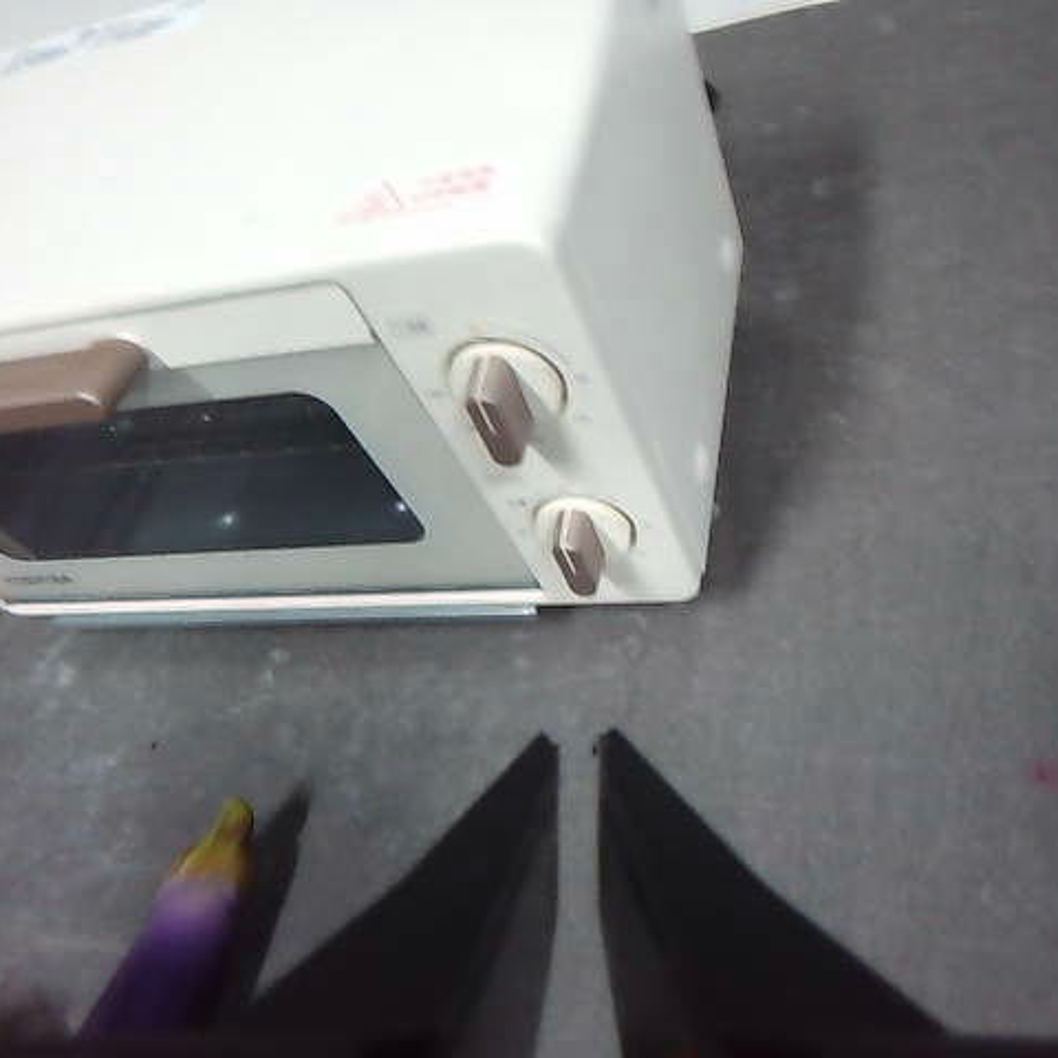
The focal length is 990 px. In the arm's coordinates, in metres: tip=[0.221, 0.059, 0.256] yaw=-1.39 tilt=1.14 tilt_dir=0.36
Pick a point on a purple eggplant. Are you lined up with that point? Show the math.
Purple eggplant: pixel (164, 990)
Going straight down, the gripper lands: below the picture
Offset right in the picture: about -0.226 m
Offset up in the picture: about 0.054 m
Picture right, in the arm's axes = (cos(yaw), sin(yaw)) = (cos(-1.39), sin(-1.39)) = (0.180, -0.984)
Picture up, in the arm's axes = (-sin(yaw), cos(yaw)) = (0.984, 0.180)
Move = offset right * picture right + offset up * picture up = -0.226 * (0.180, -0.984) + 0.054 * (0.984, 0.180) = (0.012, 0.232) m
New position = tip + move = (0.221, 0.059) + (0.012, 0.232) = (0.233, 0.291) m
Length of the move = sqrt(0.012^2 + 0.232^2) = 0.232 m
Lined up (within 0.02 m)? 0.232 >= 0.02, so no
